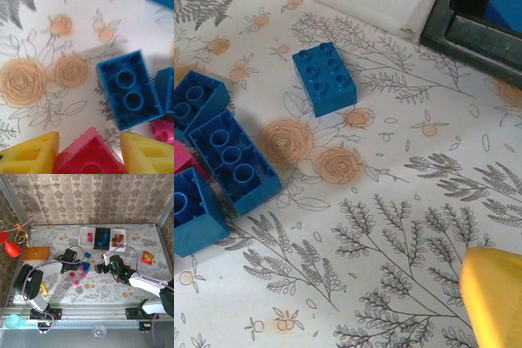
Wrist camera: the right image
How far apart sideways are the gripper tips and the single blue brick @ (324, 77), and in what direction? That's 0.022 m right.
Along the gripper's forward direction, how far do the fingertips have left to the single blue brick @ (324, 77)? Around 0.185 m forward.
